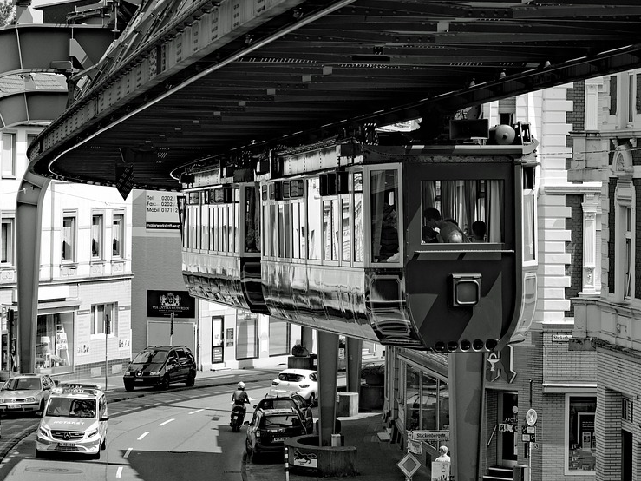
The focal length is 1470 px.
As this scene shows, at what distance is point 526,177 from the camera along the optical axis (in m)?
19.0

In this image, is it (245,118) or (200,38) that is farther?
(245,118)

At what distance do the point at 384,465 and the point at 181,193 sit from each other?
934 centimetres

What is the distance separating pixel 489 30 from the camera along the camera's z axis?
43.6ft

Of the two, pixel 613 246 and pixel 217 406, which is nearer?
pixel 613 246

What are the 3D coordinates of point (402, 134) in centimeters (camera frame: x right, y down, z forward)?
(108, -141, 1952)

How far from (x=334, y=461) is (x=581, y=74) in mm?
24051

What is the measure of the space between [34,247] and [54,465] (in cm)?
1638

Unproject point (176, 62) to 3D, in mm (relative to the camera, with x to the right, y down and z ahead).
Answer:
(-1653, -2040, 17014)

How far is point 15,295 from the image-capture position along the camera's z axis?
65092 millimetres

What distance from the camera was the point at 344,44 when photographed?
14.5m

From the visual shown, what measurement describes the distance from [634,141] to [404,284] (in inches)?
378

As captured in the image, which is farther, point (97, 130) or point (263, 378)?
point (263, 378)

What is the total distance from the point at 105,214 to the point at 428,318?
5418 cm

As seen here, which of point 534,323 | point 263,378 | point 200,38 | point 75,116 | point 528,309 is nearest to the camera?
point 200,38

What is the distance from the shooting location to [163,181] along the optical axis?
5207 centimetres

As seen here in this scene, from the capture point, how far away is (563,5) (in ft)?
37.9

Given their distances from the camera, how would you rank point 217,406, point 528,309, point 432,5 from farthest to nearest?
point 217,406, point 528,309, point 432,5

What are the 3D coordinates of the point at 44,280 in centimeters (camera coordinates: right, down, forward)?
(-1220, 178, 6596)

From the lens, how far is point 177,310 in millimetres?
71516

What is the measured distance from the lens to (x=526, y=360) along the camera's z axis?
3644cm

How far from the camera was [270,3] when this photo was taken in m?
12.9

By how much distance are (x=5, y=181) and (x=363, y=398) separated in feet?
61.8
